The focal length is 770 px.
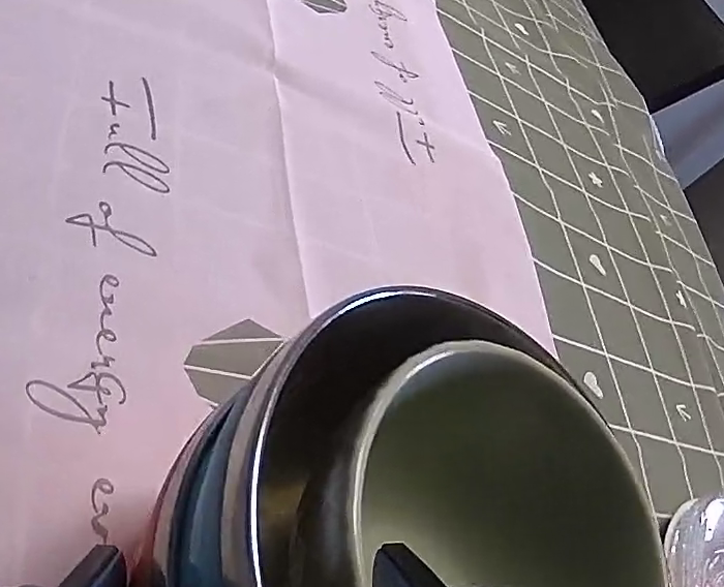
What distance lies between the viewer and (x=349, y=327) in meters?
0.155

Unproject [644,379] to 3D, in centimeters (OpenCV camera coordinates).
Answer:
(17.0, 4.7, 43.8)

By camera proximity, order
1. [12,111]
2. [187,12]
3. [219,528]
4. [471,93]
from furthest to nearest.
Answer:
[471,93]
[187,12]
[12,111]
[219,528]

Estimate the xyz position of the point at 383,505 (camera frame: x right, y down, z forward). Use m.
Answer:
(0.005, 0.047, 0.169)

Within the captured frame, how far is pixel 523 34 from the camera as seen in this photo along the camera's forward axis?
26.18 inches

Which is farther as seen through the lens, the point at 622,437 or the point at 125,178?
the point at 622,437

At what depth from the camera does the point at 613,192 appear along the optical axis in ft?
1.865

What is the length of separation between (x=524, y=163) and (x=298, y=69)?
0.176 metres

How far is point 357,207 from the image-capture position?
1.160 ft

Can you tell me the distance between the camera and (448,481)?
17.4 centimetres

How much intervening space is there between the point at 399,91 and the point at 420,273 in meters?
0.142

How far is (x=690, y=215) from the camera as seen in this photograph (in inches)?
26.34

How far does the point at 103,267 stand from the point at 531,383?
0.148 m

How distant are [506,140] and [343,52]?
12.8cm

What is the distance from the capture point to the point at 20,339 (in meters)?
0.214

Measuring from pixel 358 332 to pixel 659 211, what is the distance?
0.531 m

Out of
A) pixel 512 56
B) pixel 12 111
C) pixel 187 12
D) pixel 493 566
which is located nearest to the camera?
pixel 493 566

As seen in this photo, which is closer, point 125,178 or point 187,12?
point 125,178

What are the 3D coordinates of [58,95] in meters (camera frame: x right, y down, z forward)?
(-0.116, -0.081, 0.281)

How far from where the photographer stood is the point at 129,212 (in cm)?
26.9

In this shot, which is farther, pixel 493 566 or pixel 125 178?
pixel 125 178

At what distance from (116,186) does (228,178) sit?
0.053 meters

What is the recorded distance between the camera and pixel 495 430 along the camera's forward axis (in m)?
0.174
